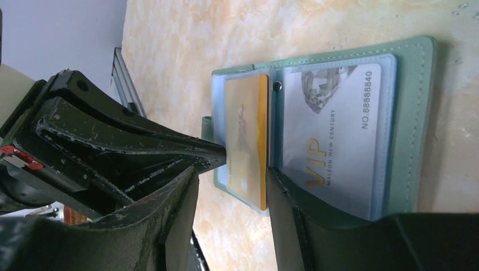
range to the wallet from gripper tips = 9.6 cm
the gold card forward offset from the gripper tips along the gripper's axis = 2.7 cm
